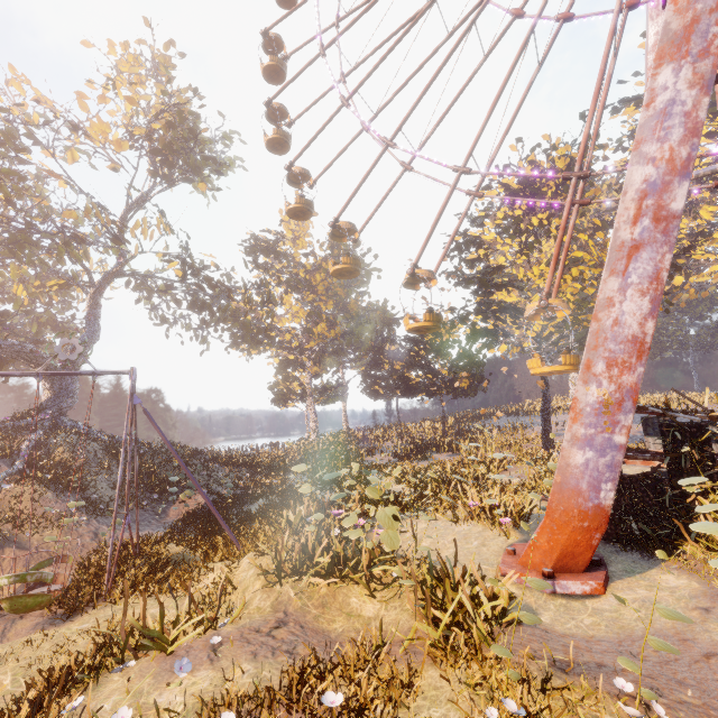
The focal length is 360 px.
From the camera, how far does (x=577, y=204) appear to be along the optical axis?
559 inches

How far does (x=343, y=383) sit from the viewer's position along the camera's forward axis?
5609 cm

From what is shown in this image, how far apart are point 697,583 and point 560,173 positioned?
22.3 m

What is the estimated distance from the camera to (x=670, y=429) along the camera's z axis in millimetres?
9500

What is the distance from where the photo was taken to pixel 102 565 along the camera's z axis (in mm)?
11164

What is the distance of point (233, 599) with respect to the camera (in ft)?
28.5

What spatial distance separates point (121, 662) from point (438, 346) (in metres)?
31.5

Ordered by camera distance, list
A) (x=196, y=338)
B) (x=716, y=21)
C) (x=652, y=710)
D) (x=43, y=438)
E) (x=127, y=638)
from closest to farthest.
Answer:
(x=652, y=710)
(x=127, y=638)
(x=716, y=21)
(x=43, y=438)
(x=196, y=338)

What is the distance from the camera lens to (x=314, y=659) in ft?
17.5

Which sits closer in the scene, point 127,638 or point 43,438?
point 127,638

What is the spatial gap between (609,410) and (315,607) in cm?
799

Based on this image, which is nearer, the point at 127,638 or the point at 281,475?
the point at 127,638

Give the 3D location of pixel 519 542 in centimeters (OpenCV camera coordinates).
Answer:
(467, 532, 1042)

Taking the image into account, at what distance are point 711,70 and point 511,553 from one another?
13.0 meters

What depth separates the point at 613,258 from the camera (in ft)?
29.6

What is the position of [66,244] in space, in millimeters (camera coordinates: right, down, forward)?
(-16574, -6521, 20359)

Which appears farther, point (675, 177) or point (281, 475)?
point (281, 475)

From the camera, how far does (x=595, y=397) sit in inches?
336

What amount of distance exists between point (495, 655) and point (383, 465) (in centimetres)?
2042

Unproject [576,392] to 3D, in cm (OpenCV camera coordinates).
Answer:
(540, 82, 894)

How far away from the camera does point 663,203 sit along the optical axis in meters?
8.62

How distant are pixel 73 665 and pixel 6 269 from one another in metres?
30.2

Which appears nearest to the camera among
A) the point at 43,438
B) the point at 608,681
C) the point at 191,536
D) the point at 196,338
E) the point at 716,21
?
the point at 608,681
